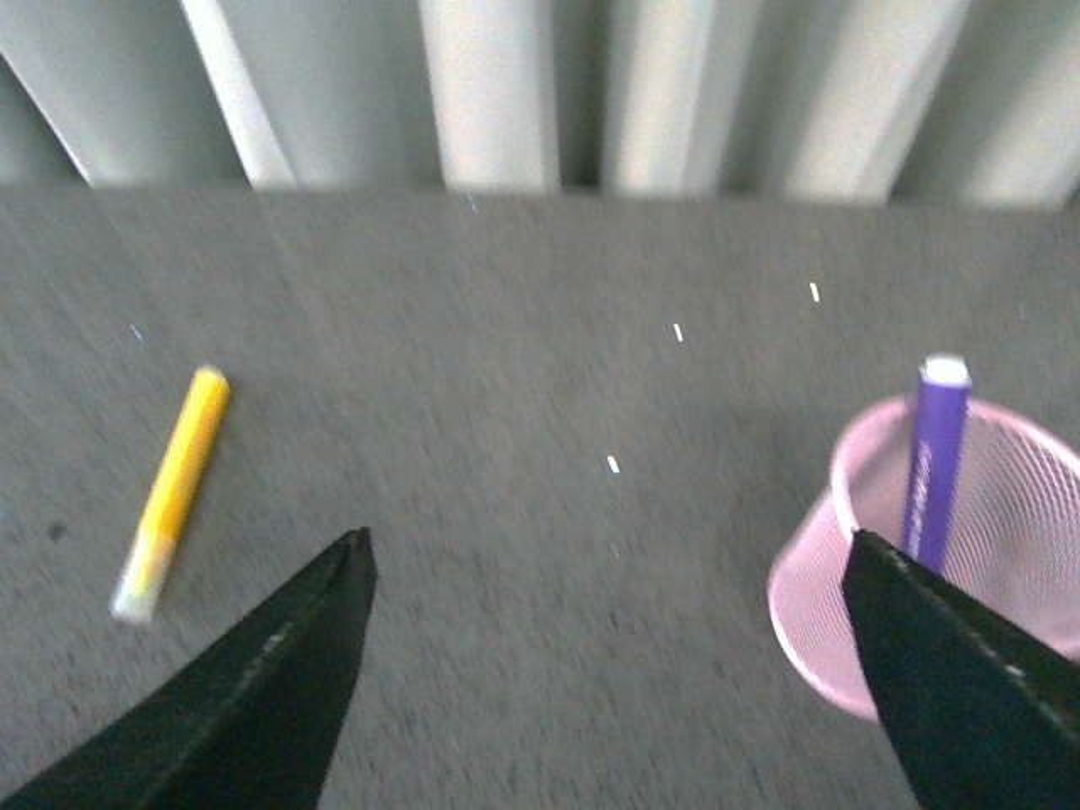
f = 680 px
[request] Left or right: which way does the purple pen near (942,380) travel to reach the yellow marker near (171,498) in this shot?
[reply] left
[request] Which way, closer to the camera or farther from it, must the yellow marker near (171,498) be carried to arrive at the purple pen near (942,380)?
[reply] closer
[request] is the yellow marker near (171,498) too wide for a gripper opening of 1.5 in? Reply YES or NO.
[reply] NO
